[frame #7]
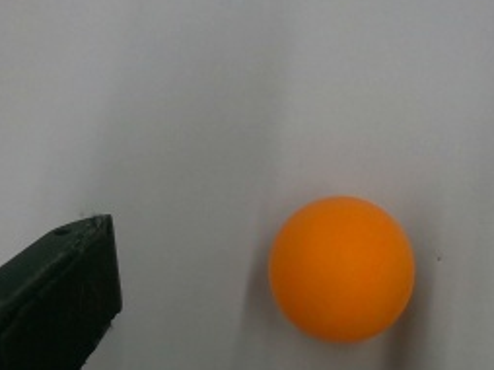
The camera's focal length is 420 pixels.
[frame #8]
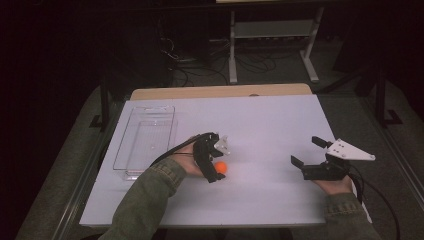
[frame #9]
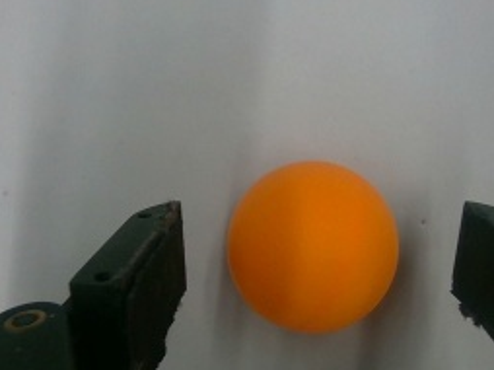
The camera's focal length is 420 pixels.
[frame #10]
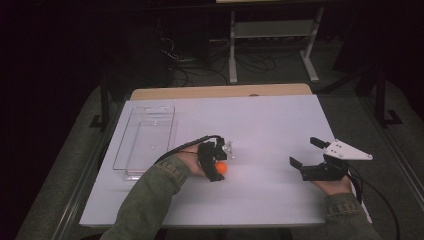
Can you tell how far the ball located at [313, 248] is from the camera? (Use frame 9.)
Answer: It's about 8.8 cm away.
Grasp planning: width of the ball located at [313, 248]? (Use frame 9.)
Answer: roughly 3.9 cm
